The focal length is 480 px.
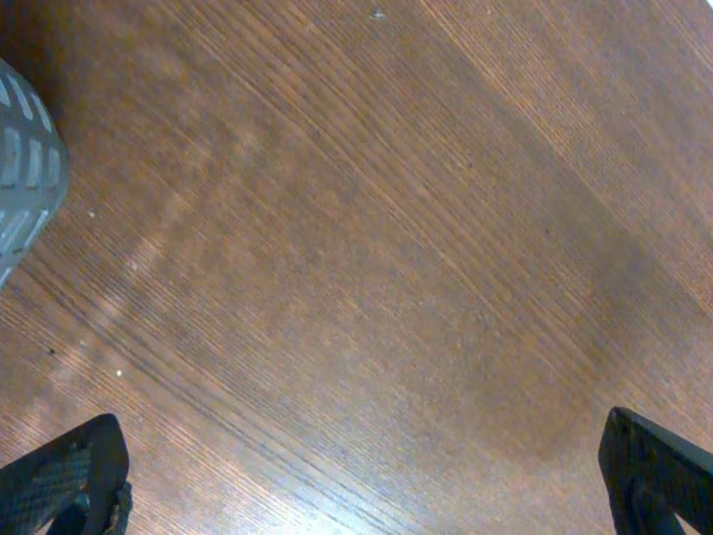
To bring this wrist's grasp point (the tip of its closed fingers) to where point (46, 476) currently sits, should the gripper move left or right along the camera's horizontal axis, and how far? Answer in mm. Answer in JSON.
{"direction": "left", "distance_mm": 48}

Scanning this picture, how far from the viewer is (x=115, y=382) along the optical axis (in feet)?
0.915

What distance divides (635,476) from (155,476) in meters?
0.280

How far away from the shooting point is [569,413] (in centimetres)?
33.1

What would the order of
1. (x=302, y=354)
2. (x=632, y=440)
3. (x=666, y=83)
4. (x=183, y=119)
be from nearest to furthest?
(x=632, y=440) < (x=183, y=119) < (x=302, y=354) < (x=666, y=83)

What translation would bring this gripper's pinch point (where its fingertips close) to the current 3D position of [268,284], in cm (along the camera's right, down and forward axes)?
(-5.3, -2.4, 19.3)

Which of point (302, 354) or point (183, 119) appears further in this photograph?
point (302, 354)

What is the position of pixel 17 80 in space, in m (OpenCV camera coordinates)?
(-0.136, -0.075, 0.195)

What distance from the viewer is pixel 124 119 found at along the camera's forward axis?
0.874 ft

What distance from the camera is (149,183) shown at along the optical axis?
10.70 inches

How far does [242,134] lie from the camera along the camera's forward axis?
0.278 meters

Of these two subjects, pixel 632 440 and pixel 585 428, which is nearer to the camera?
pixel 632 440

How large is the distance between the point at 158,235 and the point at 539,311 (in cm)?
24.4

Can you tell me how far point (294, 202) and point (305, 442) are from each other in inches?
5.82

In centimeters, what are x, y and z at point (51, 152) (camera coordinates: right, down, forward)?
(-13.4, -5.1, 21.4)

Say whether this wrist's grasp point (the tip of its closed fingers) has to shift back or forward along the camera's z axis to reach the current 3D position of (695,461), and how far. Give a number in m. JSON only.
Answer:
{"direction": "back", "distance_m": 0.025}

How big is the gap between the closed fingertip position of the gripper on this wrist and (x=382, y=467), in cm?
23.7

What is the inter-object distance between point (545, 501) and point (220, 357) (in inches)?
9.67

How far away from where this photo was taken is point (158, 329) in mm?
280

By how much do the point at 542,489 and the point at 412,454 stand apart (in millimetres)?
102

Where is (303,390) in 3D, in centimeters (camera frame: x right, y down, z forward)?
(-3.2, 7.5, 29.8)

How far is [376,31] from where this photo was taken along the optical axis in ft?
0.935

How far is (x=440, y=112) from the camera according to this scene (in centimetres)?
29.6

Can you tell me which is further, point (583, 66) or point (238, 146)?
point (583, 66)

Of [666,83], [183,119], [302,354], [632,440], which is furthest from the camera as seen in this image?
[666,83]

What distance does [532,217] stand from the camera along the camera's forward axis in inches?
12.31

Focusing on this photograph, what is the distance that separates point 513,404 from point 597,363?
0.223ft
